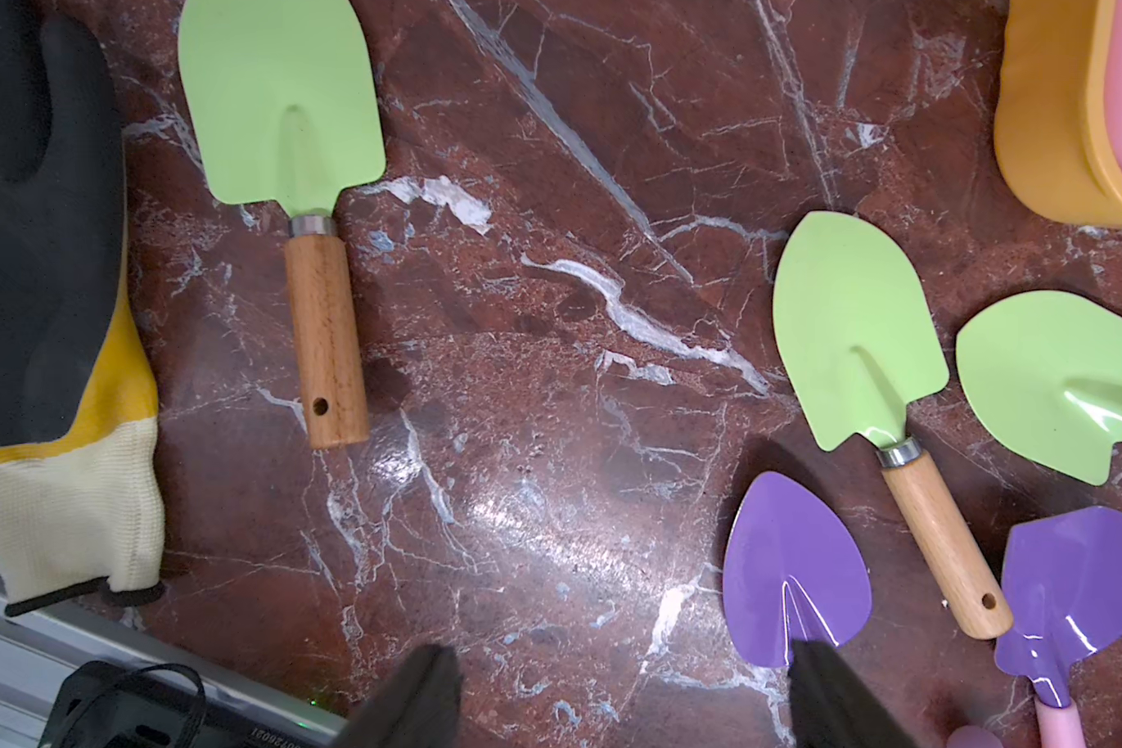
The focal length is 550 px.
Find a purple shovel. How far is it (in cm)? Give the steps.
Location: (795, 575)
Edges: (722, 589), (852, 539)
Span in pixels = sqrt((852 - 722)^2 + (589 - 539)^2) = 139 px
Real span ≈ 6.5 cm
Distance = focal length * real span / span in pixels = 550 * 6.5 / 139 = 25.7 cm
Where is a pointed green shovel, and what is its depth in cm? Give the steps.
Location: (272, 47)
Edges: (232, 203), (383, 165)
Span in pixels = sqrt((383 - 232)^2 + (203 - 165)^2) = 156 px
Real span ≈ 6.4 cm
Distance = focal length * real span / span in pixels = 550 * 6.4 / 156 = 22.6 cm
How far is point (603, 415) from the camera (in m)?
0.255
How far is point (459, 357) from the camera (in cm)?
24.8
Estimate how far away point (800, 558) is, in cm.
26.0
